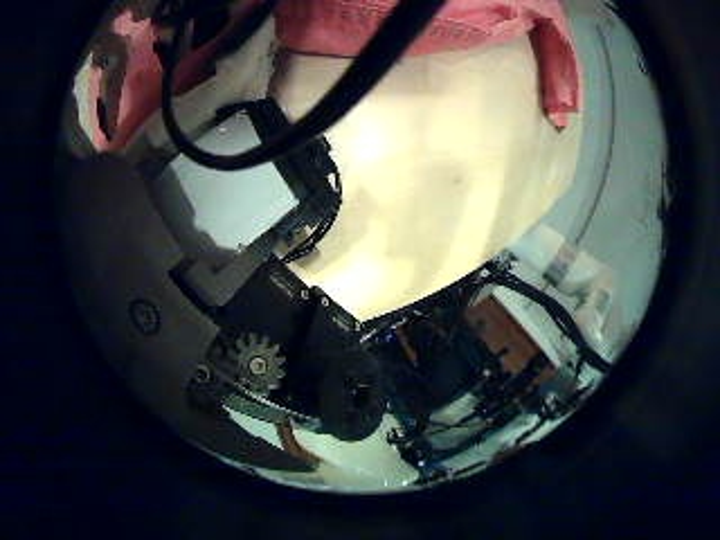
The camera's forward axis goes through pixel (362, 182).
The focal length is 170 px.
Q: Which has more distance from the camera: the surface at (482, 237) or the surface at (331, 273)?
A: surface at (482, 237)
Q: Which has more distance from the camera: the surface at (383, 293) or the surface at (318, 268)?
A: surface at (383, 293)
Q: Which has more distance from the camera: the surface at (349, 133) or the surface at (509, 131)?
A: surface at (509, 131)
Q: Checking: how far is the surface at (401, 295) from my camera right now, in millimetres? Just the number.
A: 156
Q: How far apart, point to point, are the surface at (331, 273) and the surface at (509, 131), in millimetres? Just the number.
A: 185
